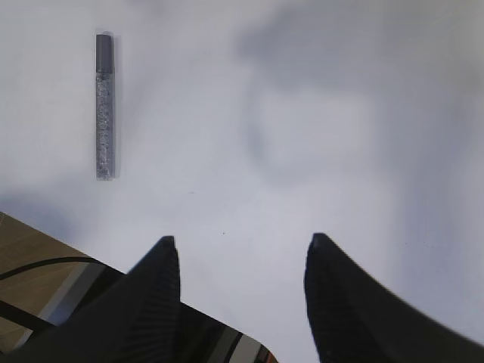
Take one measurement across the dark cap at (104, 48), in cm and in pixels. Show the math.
Physical span ≈ 3.3 cm
Endpoints: (104, 34), (104, 72)
Apparent span = 72 − 34 = 38 px
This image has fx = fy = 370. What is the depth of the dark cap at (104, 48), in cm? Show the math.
Distance from the camera = focal length × physical span ÷ apparent span = 370 × 3.3 ÷ 38 = 32.1 cm
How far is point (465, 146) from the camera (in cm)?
29.9
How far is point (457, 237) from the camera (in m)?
0.309
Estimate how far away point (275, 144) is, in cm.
32.6
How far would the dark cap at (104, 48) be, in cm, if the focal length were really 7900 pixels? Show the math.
Distance from the camera = focal length × physical span ÷ apparent span = 7900 × 3.3 ÷ 38 = 686.1 cm
